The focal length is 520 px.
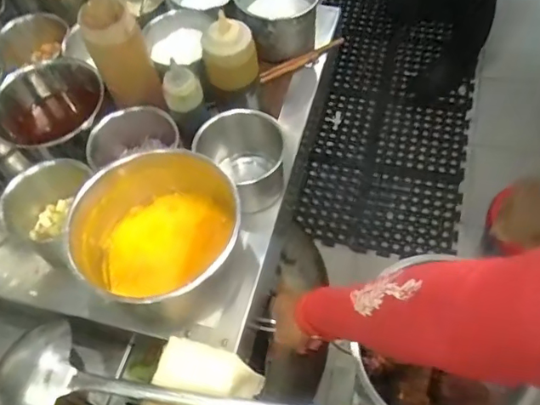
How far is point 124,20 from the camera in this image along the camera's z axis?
64.9 centimetres

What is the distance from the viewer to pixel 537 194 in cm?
126.3

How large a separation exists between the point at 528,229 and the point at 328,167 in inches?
25.54

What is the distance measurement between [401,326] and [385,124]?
1.34 m

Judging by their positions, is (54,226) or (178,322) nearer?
(178,322)

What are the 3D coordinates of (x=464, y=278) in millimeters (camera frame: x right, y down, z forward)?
(164, 64, 434)

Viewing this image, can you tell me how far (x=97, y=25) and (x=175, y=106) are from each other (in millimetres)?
132

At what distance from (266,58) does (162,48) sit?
16.3 centimetres

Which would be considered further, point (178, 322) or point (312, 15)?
point (312, 15)

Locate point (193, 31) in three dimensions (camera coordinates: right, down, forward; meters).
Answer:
(-0.120, -0.268, 0.828)

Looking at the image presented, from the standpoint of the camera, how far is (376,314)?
0.52 metres

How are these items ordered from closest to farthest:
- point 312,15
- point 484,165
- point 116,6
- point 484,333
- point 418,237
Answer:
point 484,333, point 116,6, point 312,15, point 418,237, point 484,165

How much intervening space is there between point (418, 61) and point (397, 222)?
95.0 cm

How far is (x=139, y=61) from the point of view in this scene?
2.216 ft

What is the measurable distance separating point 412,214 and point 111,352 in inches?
43.63

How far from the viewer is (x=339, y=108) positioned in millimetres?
1785

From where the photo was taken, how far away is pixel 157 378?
0.61 meters

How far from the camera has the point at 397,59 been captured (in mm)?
2268

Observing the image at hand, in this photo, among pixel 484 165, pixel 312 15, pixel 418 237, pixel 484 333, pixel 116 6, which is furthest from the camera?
pixel 484 165

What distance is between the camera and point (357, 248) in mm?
1550

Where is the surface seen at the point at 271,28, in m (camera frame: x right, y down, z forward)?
(0.003, -0.265, 0.798)

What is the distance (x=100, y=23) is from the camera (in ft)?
2.10

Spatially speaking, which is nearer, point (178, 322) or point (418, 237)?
point (178, 322)
